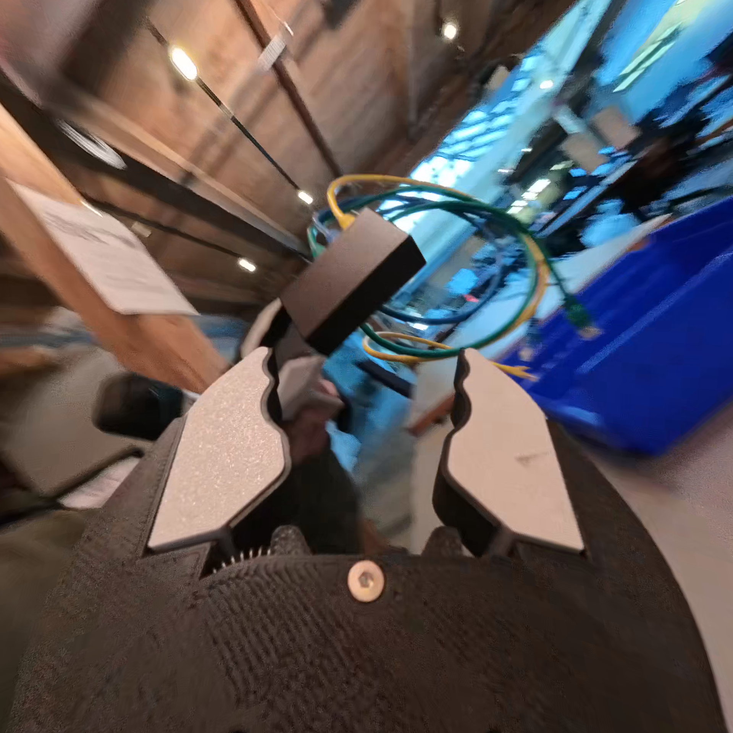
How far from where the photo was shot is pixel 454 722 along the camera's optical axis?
0.04 meters

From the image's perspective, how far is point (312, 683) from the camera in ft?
0.13

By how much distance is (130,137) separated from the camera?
2.12 metres

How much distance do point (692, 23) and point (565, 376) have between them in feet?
22.76

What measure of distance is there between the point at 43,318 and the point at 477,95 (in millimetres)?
6307

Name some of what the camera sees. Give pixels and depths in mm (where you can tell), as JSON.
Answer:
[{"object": "switch", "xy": [351, 279], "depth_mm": 173}, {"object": "blue bin", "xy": [654, 337], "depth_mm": 249}, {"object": "cords", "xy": [496, 246]}, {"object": "loose green plug", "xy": [577, 313], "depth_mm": 259}, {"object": "grey table", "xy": [674, 515], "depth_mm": 219}]

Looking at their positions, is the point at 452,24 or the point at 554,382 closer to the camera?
the point at 554,382

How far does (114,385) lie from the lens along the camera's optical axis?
0.22m

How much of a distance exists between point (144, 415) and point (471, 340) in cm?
123.6

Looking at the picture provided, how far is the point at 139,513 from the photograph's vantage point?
0.06 m

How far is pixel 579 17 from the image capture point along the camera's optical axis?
463.7 centimetres

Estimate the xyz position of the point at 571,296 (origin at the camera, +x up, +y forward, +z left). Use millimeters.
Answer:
(55, 238, -159)

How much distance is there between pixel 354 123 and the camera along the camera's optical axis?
4.06 m

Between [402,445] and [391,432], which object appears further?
[391,432]

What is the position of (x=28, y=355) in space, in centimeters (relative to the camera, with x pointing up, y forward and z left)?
(11.7, 318.2, 350.2)

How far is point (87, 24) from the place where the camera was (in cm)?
176.0

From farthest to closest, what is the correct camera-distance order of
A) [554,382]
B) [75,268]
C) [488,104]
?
[488,104]
[75,268]
[554,382]

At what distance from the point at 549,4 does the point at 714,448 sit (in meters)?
7.13
